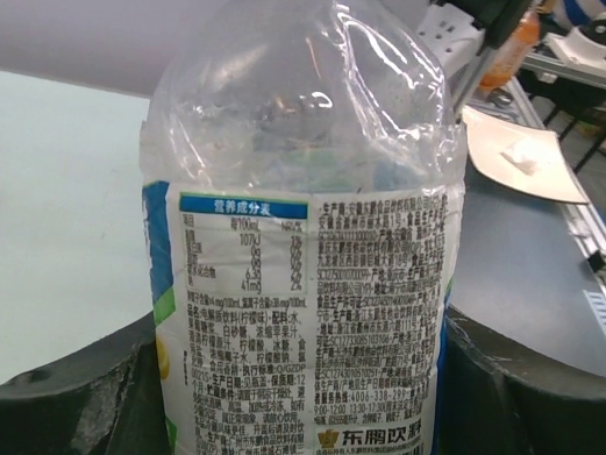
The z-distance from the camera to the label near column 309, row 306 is 3.3 inches.
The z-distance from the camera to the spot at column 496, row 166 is 31.1 inches.
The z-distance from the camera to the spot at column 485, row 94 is 39.6 inches.
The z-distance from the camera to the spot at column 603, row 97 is 53.2 inches.
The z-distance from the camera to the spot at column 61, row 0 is 25.8 inches.
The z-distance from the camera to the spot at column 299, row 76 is 3.5 inches.
